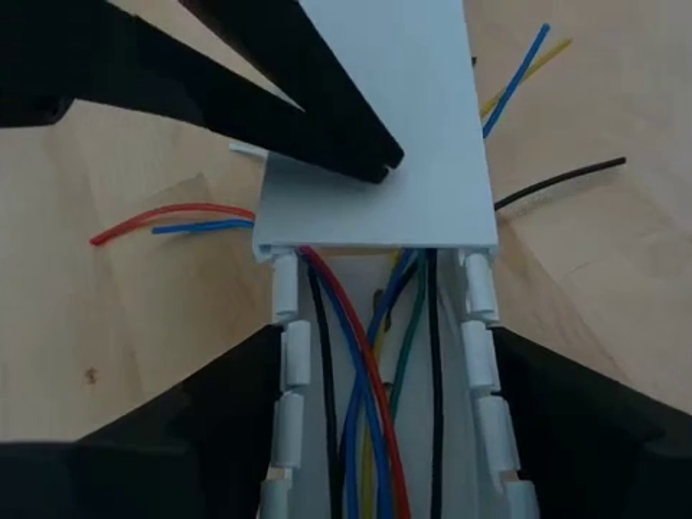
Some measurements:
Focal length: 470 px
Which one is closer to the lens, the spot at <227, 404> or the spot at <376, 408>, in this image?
When the spot at <227, 404> and the spot at <376, 408> are compared by distance to the camera, the closer is the spot at <227, 404>.

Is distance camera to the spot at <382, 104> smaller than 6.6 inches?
yes

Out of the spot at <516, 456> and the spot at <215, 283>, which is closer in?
In the comparison between the spot at <516, 456> and the spot at <215, 283>, the closer to the camera is the spot at <516, 456>.

